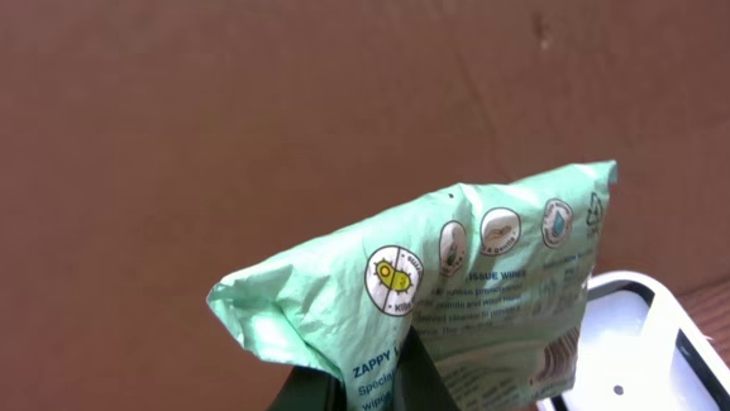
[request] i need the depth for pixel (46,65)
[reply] ~253 mm
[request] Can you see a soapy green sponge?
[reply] No
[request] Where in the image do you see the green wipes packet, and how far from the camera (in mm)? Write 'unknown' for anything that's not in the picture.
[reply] (464,294), 94 mm
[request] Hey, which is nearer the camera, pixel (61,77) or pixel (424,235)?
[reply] Pixel (424,235)
